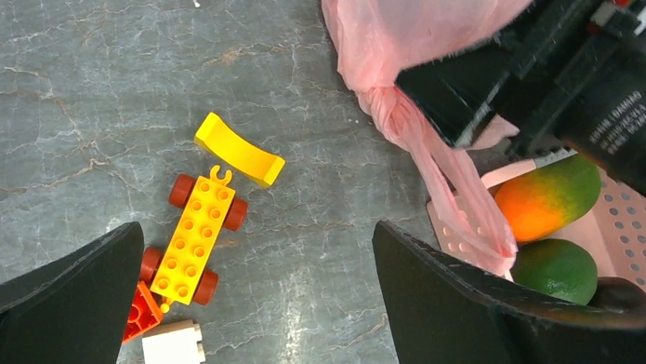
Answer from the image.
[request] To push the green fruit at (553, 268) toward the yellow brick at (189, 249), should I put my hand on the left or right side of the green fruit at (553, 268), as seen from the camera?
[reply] right
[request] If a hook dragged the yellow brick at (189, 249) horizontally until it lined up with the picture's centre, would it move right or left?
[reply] right
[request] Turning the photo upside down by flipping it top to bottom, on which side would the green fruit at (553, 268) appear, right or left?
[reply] right
